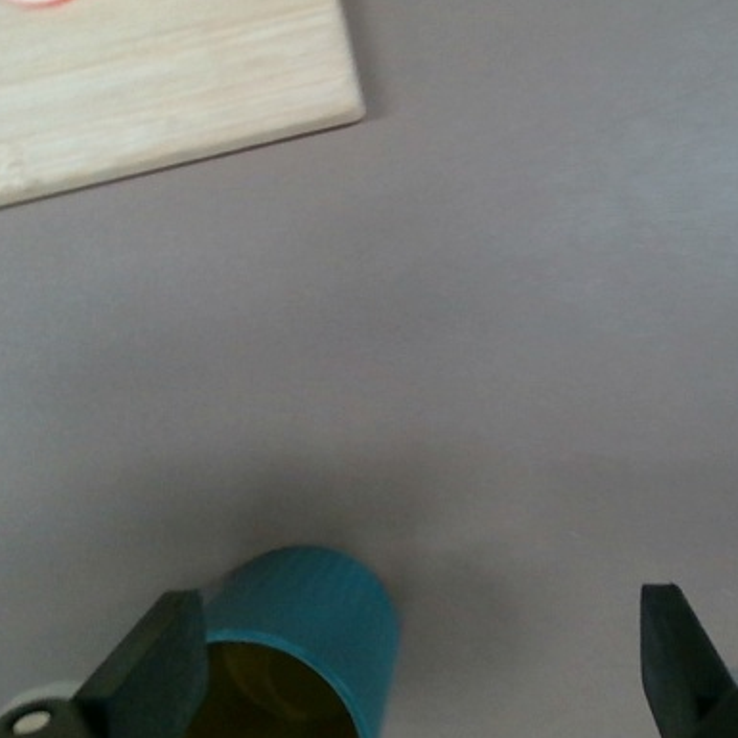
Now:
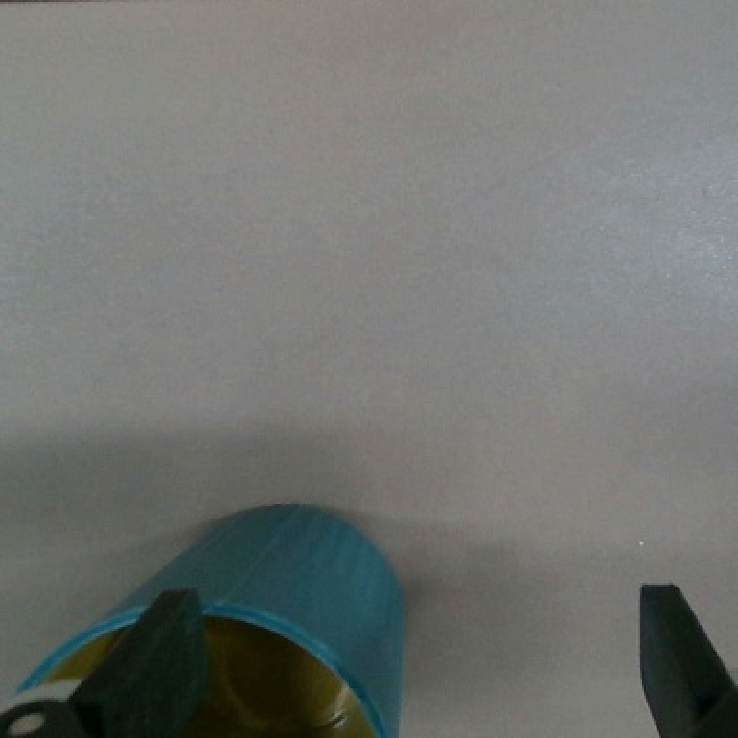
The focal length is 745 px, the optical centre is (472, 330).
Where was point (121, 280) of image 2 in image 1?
[138, 401]
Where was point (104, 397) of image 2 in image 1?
[142, 492]
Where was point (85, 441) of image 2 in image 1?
[134, 527]
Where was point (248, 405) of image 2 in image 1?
[250, 479]
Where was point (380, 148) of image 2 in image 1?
[314, 262]
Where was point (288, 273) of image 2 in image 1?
[262, 372]
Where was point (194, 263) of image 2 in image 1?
[190, 378]
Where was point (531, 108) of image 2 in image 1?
[426, 207]
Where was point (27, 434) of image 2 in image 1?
[91, 529]
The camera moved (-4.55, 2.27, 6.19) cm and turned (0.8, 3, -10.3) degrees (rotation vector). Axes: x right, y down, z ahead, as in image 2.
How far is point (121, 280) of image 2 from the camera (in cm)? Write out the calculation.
Same point in image 1: (138, 401)
Lens distortion: small
Without the rotation = (138, 401) rotated by (-0.8, -3, 10.3) degrees = (81, 347)
Shift in y = 347 - 280 = 67 px
Pixels from centre = 347 - 330 = 17 px
Depth = (focal length * move down - pixels from centre * move ahead) / shift = (745 * 2.27 - 17 * 6.19) / 67 = (1691.15 - 105.23) / 67 = 1585.92 / 67 = 23.7 cm
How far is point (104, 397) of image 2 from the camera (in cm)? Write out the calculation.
Same point in image 1: (142, 492)
Lens distortion: small
Without the rotation = (142, 492) rotated by (-0.8, -3, 10.3) degrees = (68, 440)
Shift in y = 440 - 397 = 43 px
Pixels from centre = 440 - 330 = 110 px
Depth = (focal length * move down - pixels from centre * move ahead) / shift = (745 * 2.27 - 110 * 6.19) / 43 = (1691.15 - 680.9) / 43 = 1010.25 / 43 = 23.5 cm
